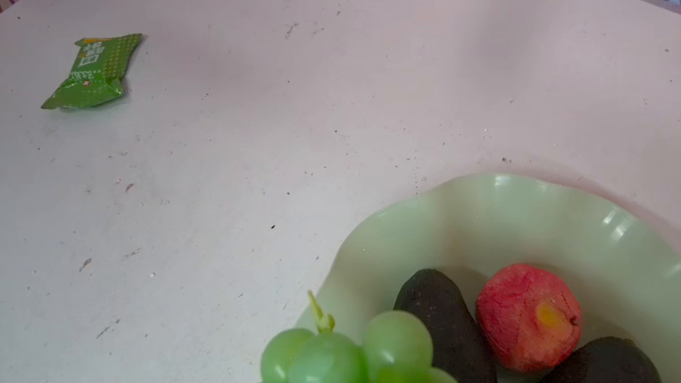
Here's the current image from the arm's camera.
the red apple broader than 3 in
(yes/no)

No

How far is the red apple located at x=527, y=324 located from the fruit bowl located at x=521, y=193? No need to be exact.

Roughly 3 in

Depth to the fruit bowl, please. No need to be exact.

Roughly 9 in

Say the depth of the red apple. No need to be exact.

Roughly 8 in

